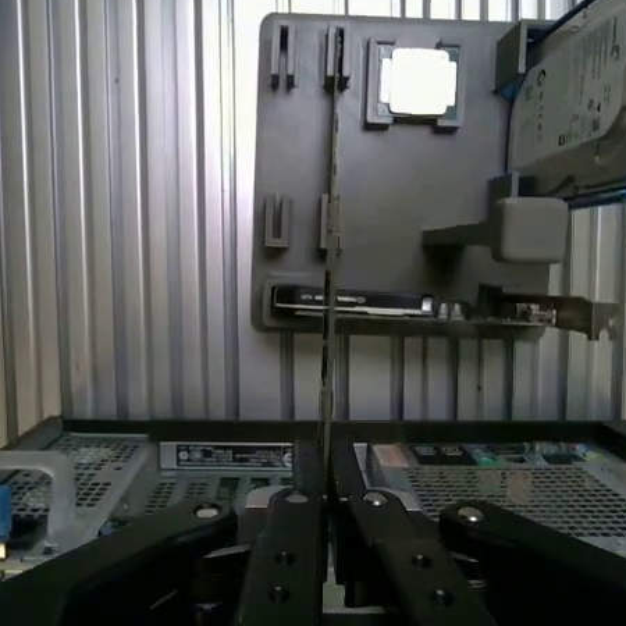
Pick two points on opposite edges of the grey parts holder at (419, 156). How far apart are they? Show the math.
True span ≈ 21.4 cm
Opposite edges: (406, 333), (416, 19)
Apparent span = √((416 - 406)² + (333 - 19)²) = 314 px
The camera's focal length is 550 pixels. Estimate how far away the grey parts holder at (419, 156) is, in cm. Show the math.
Depth = focal length × true span / apparent span = 550 × 21.4 / 314 = 37.5 cm
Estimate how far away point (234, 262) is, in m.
0.385
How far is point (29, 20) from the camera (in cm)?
37.5
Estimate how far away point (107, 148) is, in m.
0.380
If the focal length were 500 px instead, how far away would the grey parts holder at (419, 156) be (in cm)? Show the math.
Depth = focal length × true span / apparent span = 500 × 21.4 / 314 = 34.1 cm
